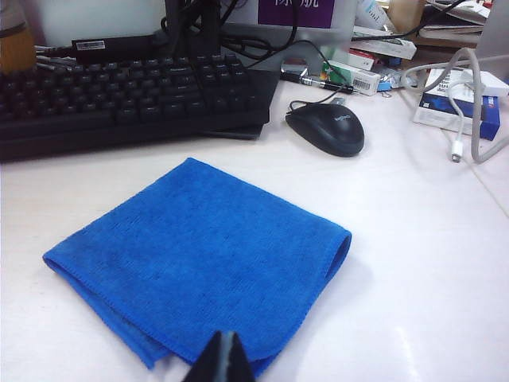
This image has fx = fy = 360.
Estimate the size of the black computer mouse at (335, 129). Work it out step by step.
Physical size ≈ 9.4 cm
Endpoints: (294, 109), (363, 143)
Size in the image = sqrt((363 - 294)^2 + (143 - 109)^2) = 77 px
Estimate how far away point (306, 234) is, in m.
0.26
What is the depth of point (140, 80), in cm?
42.6
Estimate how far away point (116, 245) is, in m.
0.26
